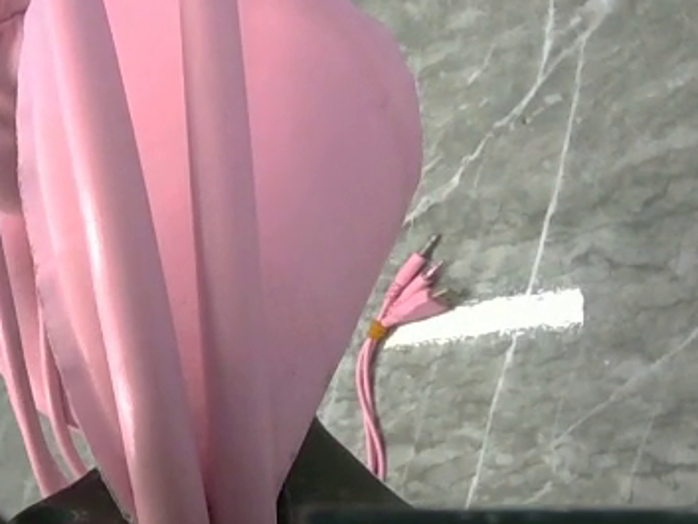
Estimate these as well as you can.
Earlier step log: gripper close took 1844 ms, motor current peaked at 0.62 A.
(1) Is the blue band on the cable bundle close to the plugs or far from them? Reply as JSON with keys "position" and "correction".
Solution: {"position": "close to the plugs", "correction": "the band is orange-brown, not blue"}
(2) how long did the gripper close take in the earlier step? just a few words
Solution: 1844 ms
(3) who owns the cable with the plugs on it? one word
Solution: Unknown
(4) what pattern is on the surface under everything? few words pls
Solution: marble-like, with pale veins
(5) what depth is the pink headset near column 281, row 145 at
I need it in cm. Digits only.
Solution: 8.7
